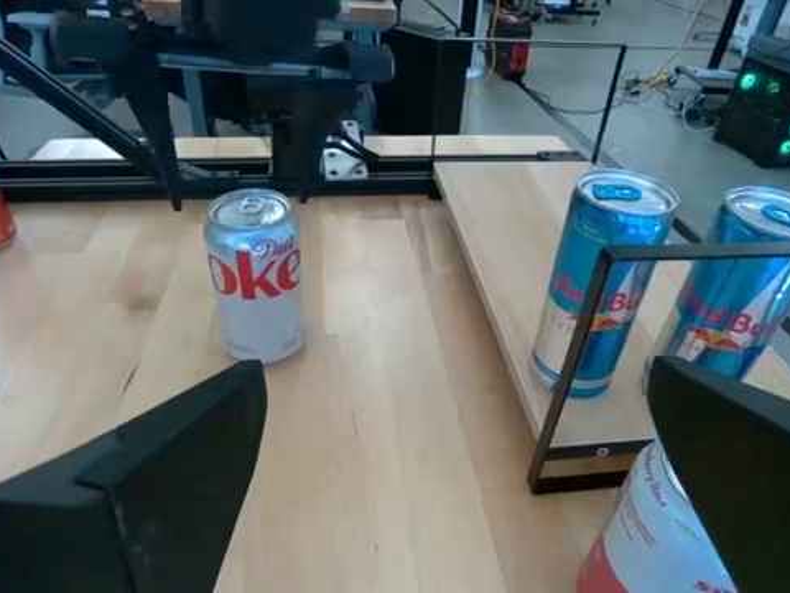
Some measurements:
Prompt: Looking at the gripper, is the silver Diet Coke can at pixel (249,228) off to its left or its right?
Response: Left.

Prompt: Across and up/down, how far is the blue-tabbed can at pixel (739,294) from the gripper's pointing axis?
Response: Right 15.8 centimetres; down 3.8 centimetres.

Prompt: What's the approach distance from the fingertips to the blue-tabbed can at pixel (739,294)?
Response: 15.6 centimetres.

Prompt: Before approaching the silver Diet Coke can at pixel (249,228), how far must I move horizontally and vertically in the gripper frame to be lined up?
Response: Left 11.1 centimetres; down 2.6 centimetres.

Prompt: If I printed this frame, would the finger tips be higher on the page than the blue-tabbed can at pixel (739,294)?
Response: No.

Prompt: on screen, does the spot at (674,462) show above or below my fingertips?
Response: Below.

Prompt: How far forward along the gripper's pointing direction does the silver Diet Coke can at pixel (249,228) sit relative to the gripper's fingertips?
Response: 24.4 centimetres.

